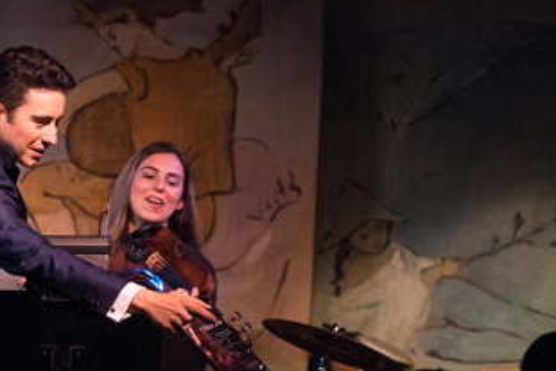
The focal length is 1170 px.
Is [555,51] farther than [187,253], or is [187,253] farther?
[555,51]

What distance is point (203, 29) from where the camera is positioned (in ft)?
19.5

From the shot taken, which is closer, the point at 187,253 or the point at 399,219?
the point at 187,253

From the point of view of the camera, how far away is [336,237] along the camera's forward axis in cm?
610

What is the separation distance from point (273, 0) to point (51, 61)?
2.56 m

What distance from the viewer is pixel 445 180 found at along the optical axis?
6.12 meters

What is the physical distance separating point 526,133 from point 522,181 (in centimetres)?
25

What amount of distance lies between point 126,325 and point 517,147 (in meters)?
3.44

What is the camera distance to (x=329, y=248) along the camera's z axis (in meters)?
6.10

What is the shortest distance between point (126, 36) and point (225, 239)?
3.78ft

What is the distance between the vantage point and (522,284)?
609 centimetres

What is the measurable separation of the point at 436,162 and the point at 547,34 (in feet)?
2.81

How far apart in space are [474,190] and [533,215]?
1.07ft

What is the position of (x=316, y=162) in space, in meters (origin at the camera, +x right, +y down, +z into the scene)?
(0.19, -0.12, 5.92)

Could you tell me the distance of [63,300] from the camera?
3157mm

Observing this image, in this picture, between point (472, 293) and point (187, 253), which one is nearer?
point (187, 253)

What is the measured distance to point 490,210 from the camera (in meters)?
6.12

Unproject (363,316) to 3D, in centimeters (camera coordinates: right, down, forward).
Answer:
(44, 68, 607)

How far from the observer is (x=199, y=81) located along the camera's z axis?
19.5 ft

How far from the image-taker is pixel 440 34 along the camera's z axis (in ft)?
20.1

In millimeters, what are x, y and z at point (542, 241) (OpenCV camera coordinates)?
(1352, 287, 6093)
